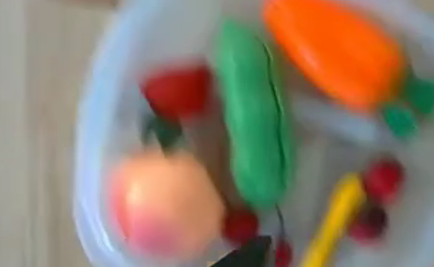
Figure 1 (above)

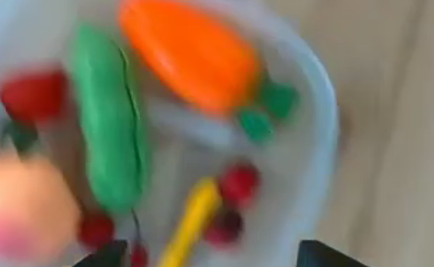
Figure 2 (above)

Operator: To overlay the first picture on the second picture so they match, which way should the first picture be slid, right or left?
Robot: left
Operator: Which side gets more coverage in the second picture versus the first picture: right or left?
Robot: right
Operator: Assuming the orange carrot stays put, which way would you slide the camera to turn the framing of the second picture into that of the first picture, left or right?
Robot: left
